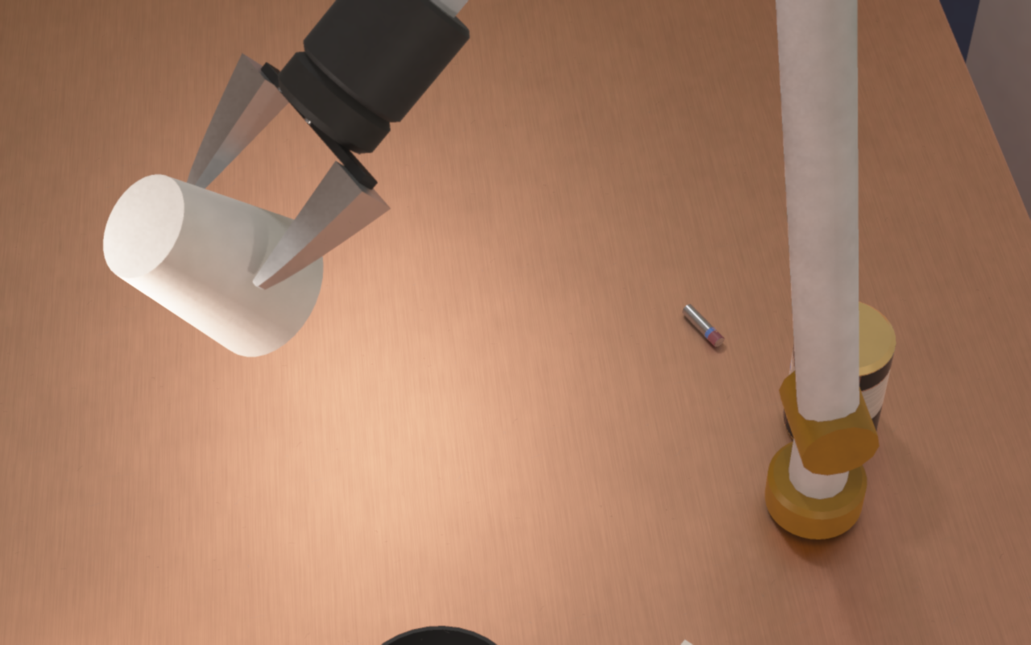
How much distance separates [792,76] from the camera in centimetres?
96.3

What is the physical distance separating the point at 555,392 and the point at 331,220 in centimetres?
49.0

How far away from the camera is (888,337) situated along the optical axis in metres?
1.287

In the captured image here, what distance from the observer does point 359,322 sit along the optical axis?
1.455m

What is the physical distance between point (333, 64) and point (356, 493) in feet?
1.580

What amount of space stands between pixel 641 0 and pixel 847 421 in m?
0.638

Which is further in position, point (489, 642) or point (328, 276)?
point (328, 276)

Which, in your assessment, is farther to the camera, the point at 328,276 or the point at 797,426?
the point at 328,276

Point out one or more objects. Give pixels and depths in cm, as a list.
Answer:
- battery [703, 325]: 142.9 cm

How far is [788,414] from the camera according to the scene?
1.245 metres

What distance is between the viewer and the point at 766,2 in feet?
5.575

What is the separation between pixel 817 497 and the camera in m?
1.287

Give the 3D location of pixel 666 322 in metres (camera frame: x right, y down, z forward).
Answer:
(0.126, 0.000, 1.445)

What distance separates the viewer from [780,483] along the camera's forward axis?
4.257 feet

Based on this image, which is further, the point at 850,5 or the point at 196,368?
the point at 196,368

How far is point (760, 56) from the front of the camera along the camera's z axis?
165.0cm

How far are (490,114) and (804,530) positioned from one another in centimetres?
52.5

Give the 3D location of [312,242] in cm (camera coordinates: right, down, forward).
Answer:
(-11.1, -4.4, 95.1)
